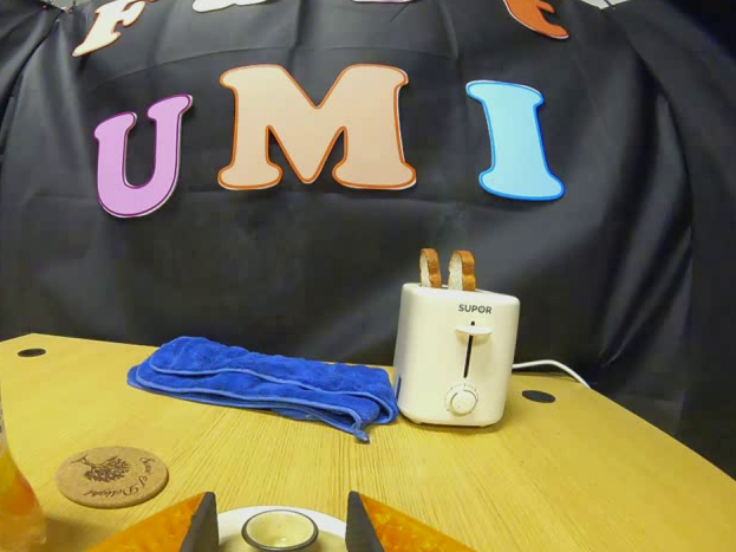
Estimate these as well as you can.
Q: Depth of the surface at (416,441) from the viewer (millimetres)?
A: 353
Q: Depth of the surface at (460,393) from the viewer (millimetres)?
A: 376
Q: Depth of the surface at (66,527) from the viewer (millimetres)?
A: 126
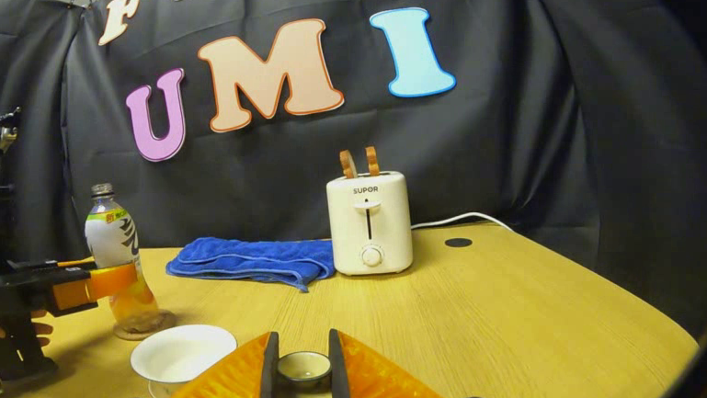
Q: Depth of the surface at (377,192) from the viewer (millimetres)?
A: 434
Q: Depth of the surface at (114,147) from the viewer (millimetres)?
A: 767
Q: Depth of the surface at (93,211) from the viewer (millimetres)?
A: 224
